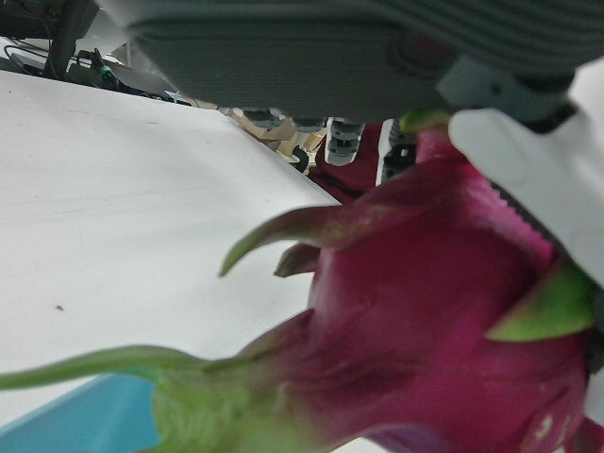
Using depth, how far is the fruit located at (425, 312) from the point at (477, 217)? Report lengths in centimeters. 2.6
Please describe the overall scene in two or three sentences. A pink dragon fruit with green-tipped scales fills much of the right side of the view, with dark and white gripper parts around it. Behind it is a white surface, with a light blue object partly visible at the lower left. Cables and other dark equipment can be seen in the background at the upper left.
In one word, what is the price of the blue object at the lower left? Unknown
Depth to the point at (450, 202), please. Report lengths in centimeters. 10.7
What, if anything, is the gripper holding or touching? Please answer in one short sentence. The gripper appears to be holding a pink dragon fruit.
